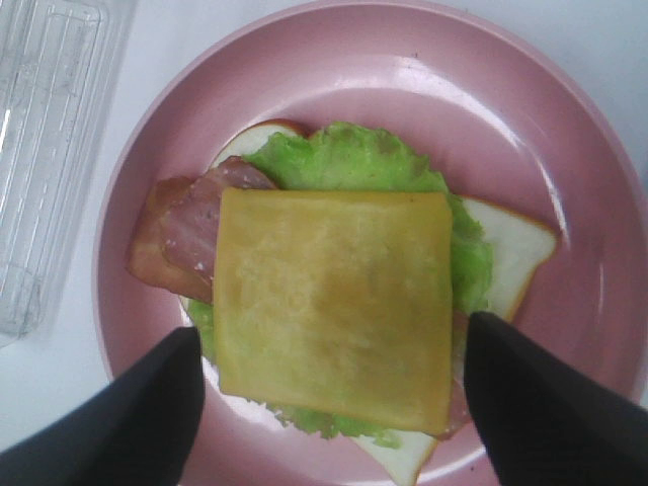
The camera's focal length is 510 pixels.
Q: In the actual world, the point at (471, 87) is how far from the point at (564, 315) (m)?
A: 0.089 m
Q: Say which is more distant from the camera: the point at (19, 400) or the point at (564, 315).
A: the point at (19, 400)
Q: camera to the point at (471, 87) distance pls
I need it in m.
A: 0.189 m
Q: What is the depth value of the point at (294, 389) (m)?
A: 0.170 m
Q: Distance, the point at (19, 400) to the point at (294, 389) (m)?
A: 0.173 m
Q: What's the distance to the point at (323, 22) from the camera position (m)?
A: 0.190 m
Q: camera to the point at (559, 23) distance pls
I need it in m.
A: 0.191 m
